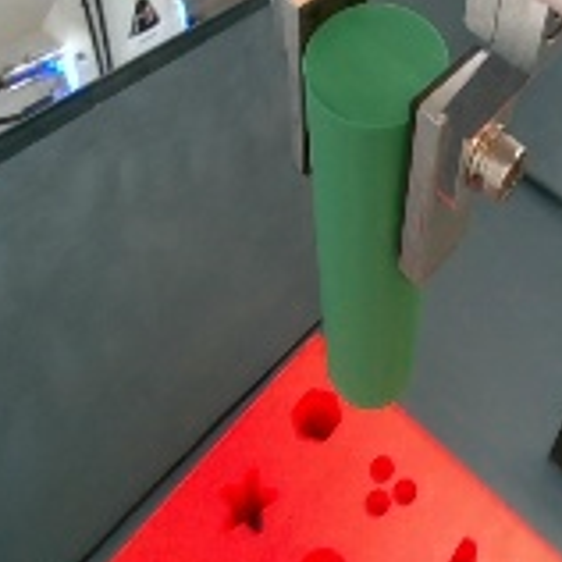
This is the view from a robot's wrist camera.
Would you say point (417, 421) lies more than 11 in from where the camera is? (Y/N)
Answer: Y
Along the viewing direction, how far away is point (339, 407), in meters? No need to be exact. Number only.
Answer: 0.41
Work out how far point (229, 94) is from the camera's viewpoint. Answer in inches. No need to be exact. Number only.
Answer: 19
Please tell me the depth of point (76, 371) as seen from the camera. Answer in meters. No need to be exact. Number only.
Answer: 0.42
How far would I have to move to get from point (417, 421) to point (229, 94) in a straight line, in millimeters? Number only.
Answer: 262
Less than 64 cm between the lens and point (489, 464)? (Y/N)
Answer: Y
